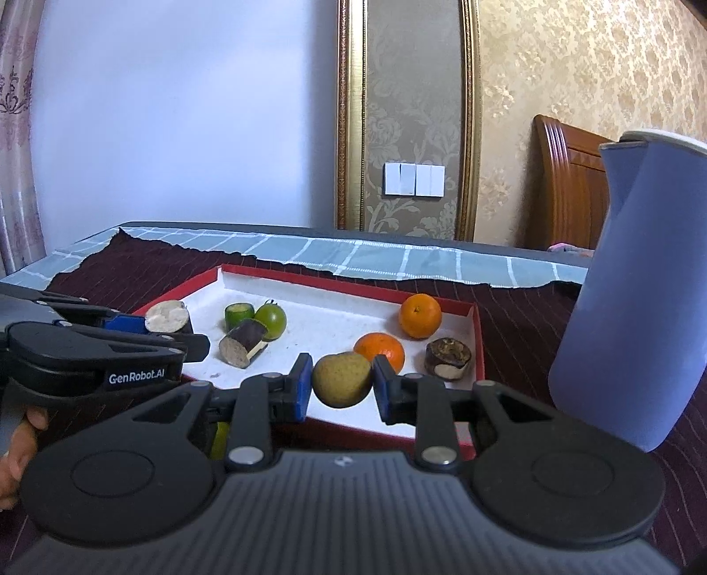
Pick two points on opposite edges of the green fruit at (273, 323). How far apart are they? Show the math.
Actual span: about 3.5 cm
Edge pixels: (263, 304), (280, 336)
Span in the image = sqrt((280 - 263)^2 + (336 - 304)^2) = 36 px
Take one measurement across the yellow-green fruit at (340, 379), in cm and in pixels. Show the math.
Actual span: about 2.3 cm
Edge pixels: (340, 353), (342, 408)
Span in the image = sqrt((342 - 340)^2 + (408 - 353)^2) = 55 px
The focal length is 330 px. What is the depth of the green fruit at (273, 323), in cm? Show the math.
Depth = focal length * actual span / span in the image = 330 * 3.5 / 36 = 32.1 cm
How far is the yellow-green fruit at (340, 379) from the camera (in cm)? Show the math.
Depth = focal length * actual span / span in the image = 330 * 2.3 / 55 = 13.8 cm
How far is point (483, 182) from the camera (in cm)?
93.7
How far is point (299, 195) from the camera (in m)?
0.984
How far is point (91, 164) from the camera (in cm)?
89.9
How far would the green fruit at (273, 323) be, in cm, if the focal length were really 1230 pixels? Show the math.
Depth = focal length * actual span / span in the image = 1230 * 3.5 / 36 = 119.6 cm
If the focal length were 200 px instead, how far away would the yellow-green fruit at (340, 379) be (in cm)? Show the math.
Depth = focal length * actual span / span in the image = 200 * 2.3 / 55 = 8.4 cm
